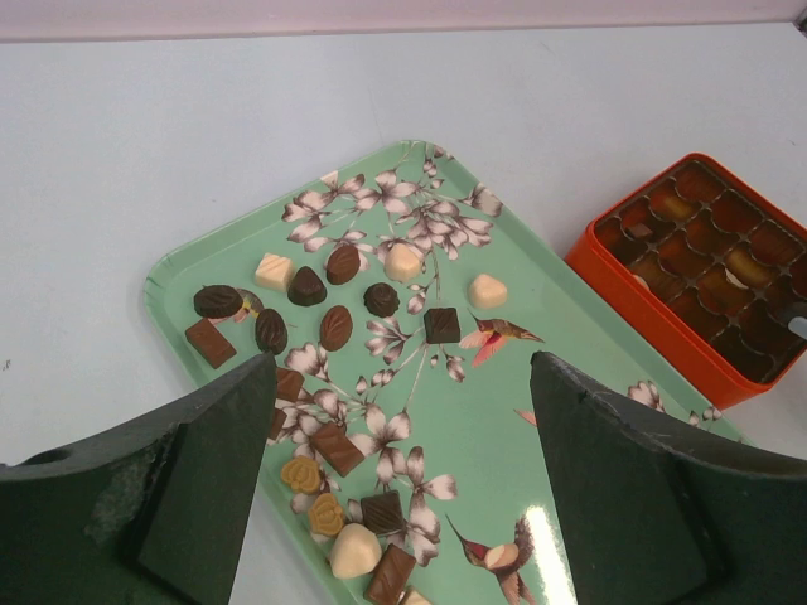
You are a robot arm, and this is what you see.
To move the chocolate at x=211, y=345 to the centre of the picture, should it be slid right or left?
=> right
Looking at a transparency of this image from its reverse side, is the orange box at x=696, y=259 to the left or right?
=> left
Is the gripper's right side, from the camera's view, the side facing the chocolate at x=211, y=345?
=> no
